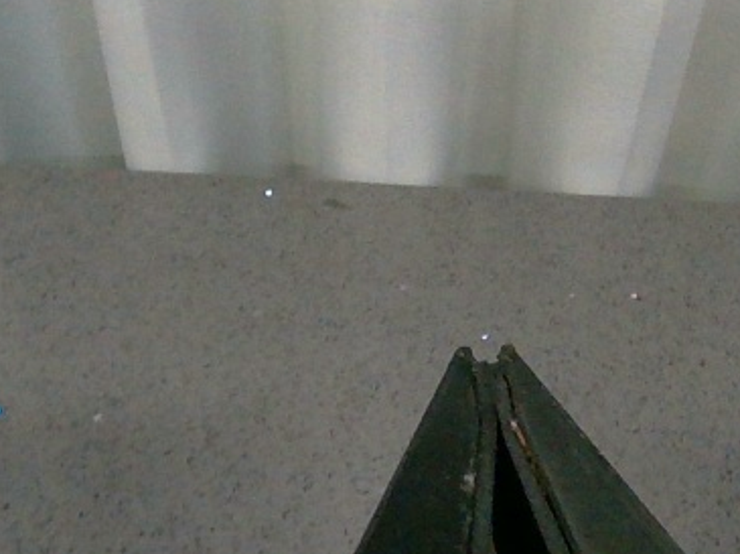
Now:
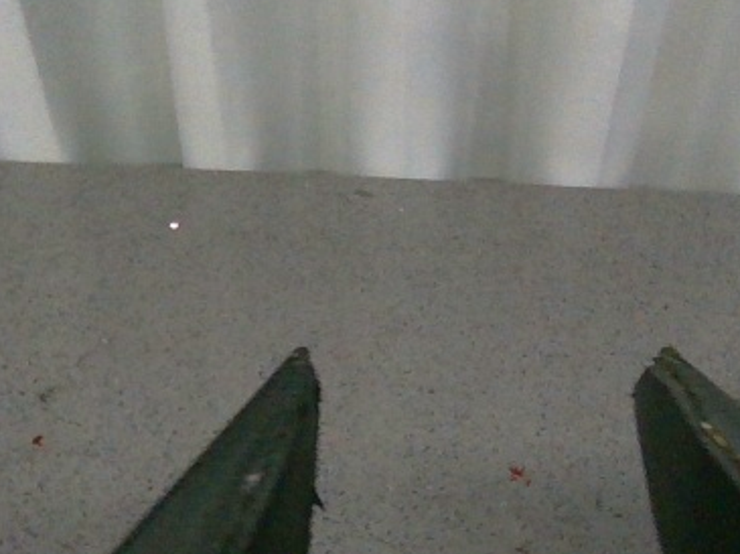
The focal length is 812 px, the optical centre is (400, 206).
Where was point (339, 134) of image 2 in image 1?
[309, 132]
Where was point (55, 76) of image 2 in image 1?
out of view
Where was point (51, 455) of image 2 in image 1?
out of view
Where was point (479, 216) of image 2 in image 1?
[474, 235]
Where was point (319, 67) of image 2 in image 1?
[283, 52]
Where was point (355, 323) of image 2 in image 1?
[315, 386]
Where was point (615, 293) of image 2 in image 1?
[640, 342]
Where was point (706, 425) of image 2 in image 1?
on the gripper
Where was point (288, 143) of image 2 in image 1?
[249, 140]
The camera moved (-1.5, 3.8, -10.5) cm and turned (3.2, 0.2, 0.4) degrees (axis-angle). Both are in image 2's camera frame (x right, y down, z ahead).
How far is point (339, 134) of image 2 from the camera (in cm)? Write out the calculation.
Match in image 1: (309, 132)
Lens distortion: small
With the camera's turn undone = (309, 132) rotated by (-3.2, -0.2, -0.4) degrees = (306, 178)
Shift in y = 178 - 134 = 44 px
Pixels from centre = 178 - 206 = -28 px
Depth = (focal length * move down - pixels from centre * move ahead) / shift = (812 * 3.8 - (-28) * (-10.5)) / 44 = (3085.6 - 294) / 44 = 2791.6 / 44 = 63.4 cm
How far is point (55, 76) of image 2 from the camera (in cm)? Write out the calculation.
Match in image 1: out of view, so can't triangulate
Estimated depth ~ 61.8 cm
